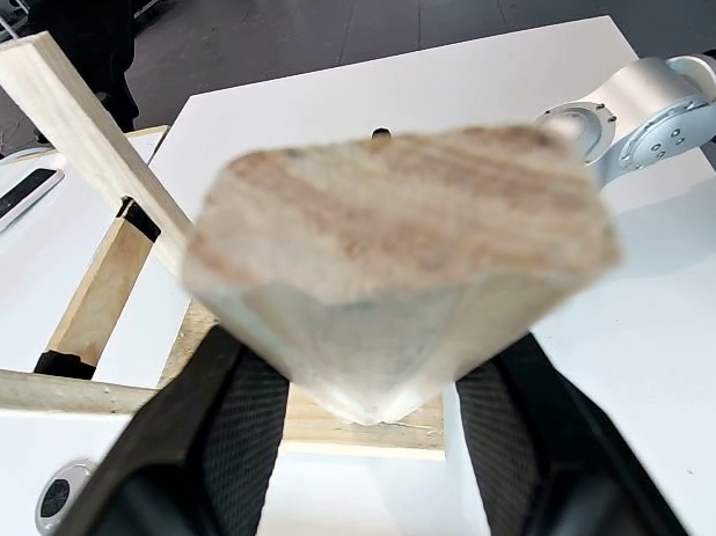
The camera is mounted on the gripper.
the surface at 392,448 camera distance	9in
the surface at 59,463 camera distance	11in
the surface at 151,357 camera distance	12in
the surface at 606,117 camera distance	9in
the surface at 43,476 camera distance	11in
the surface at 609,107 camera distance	9in
